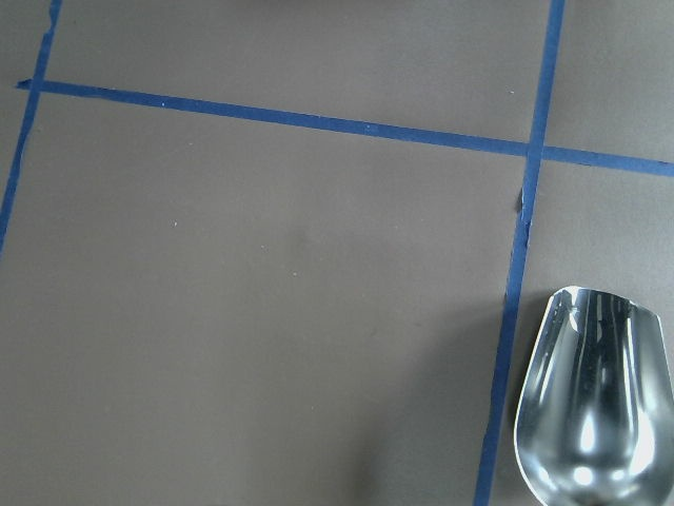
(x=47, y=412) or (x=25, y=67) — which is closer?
(x=47, y=412)

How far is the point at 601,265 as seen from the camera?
0.34 meters

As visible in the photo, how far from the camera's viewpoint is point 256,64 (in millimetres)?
379

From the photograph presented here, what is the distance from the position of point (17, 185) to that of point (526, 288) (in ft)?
1.32

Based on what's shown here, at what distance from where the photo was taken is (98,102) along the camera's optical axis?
1.282ft

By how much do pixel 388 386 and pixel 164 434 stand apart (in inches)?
6.64

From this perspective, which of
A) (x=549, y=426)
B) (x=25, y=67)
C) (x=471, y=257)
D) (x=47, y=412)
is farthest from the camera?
(x=25, y=67)

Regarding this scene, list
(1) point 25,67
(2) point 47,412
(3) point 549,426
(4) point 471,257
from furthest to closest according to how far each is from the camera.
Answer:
(1) point 25,67 → (2) point 47,412 → (4) point 471,257 → (3) point 549,426

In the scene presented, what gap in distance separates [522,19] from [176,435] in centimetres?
39.9

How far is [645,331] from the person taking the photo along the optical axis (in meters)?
0.32

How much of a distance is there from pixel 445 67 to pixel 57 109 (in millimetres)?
310

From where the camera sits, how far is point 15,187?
1.285 feet

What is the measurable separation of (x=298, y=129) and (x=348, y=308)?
140 mm

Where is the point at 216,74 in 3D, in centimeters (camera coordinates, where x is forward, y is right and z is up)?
(38.2, -9.6, 13.9)

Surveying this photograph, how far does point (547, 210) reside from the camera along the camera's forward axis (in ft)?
1.13

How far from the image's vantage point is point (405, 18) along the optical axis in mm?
369

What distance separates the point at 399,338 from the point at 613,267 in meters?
0.15

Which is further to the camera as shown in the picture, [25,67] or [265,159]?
[25,67]

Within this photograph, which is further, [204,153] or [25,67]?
[25,67]

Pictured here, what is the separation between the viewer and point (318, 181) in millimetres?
365

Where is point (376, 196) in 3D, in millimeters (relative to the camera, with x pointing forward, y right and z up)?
(359, 28, 40)

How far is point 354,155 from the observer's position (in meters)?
0.36

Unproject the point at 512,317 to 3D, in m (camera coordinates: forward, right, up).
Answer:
(0.340, 0.121, -0.046)
